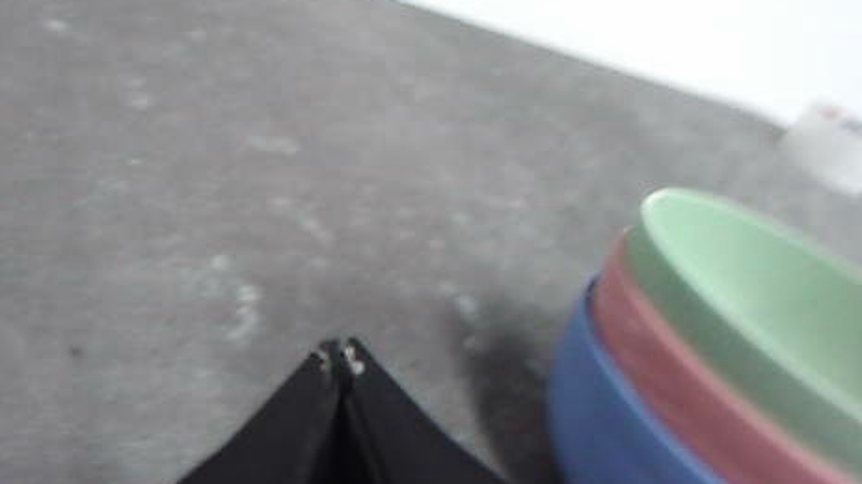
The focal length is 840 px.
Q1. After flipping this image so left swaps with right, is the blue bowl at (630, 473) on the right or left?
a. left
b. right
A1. a

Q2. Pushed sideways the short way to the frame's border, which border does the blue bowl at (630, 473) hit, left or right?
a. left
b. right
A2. b

